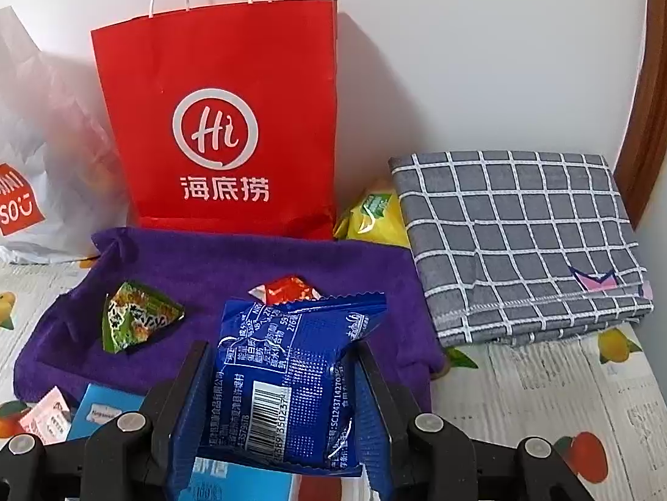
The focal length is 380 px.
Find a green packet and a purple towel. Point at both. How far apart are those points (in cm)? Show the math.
Green packet: pixel (135, 312), depth ≈ 31.5 cm
Purple towel: pixel (199, 270), depth ≈ 41.0 cm
Offset in the image plane ≈ 5.2 cm
Depth offset = 41.0 - 31.5 = 9.5 cm
Total distance = sqrt(offset in the image plane^2 + depth offset^2) = sqrt(5.2^2 + 9.5^2) = 10.8 cm
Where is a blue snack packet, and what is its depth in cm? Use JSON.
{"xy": [281, 411], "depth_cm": 9.9}
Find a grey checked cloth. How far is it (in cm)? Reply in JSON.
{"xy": [525, 248], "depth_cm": 35.5}
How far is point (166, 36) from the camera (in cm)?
28.1
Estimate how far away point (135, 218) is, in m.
0.455
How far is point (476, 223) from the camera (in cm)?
37.3
